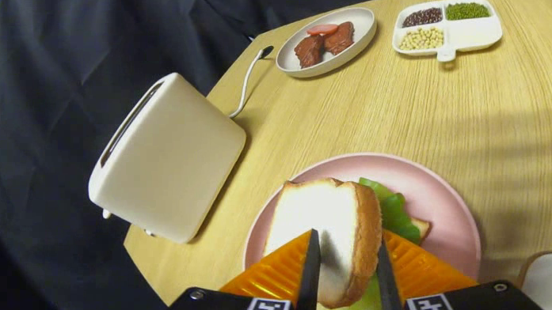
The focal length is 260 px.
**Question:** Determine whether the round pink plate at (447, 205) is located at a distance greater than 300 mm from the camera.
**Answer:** no

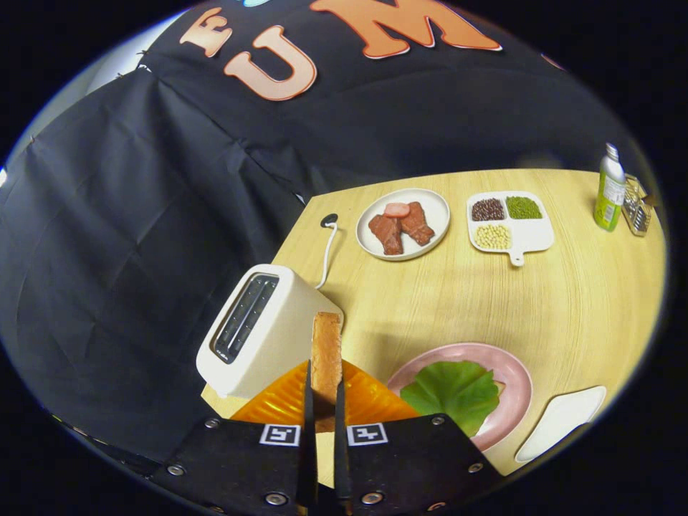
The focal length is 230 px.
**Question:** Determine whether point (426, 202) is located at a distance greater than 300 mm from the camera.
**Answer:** yes

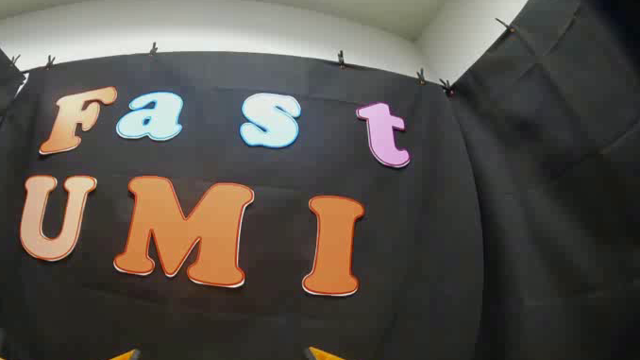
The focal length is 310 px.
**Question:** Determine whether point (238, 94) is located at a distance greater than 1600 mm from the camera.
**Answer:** no

